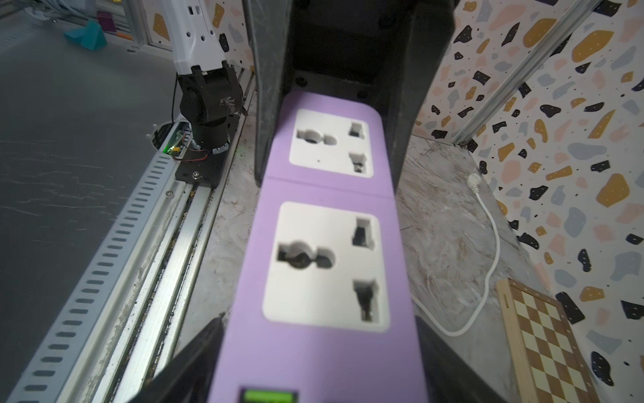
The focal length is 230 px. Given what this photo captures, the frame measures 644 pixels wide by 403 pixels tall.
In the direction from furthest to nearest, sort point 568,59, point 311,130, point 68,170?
point 568,59 > point 68,170 > point 311,130

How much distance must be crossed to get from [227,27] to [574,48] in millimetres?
864

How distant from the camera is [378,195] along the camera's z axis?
0.081 meters

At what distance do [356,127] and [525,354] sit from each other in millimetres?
499

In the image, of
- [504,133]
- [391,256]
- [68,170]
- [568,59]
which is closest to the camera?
[391,256]

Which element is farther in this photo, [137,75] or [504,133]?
[504,133]

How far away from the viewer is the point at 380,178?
0.280 feet

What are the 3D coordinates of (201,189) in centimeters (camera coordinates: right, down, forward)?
(-21.5, -2.0, 39.9)

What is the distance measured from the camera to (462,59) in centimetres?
64.6

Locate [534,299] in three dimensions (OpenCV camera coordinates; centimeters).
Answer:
(41.1, 17.8, 44.7)

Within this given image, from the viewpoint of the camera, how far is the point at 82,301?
0.267 meters

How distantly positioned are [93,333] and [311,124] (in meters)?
0.350

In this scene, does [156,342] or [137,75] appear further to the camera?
[137,75]

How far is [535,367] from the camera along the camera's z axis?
1.209 feet

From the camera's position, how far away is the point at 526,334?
1.310 ft

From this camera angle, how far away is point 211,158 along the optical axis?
42.6 centimetres

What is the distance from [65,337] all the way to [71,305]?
0.107 ft

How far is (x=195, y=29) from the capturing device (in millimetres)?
298

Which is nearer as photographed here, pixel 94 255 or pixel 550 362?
pixel 94 255

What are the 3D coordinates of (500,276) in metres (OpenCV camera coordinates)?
(0.384, 0.152, 0.496)

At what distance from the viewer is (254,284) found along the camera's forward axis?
0.061m

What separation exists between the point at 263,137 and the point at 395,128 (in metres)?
0.057

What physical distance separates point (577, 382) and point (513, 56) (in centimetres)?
71.1
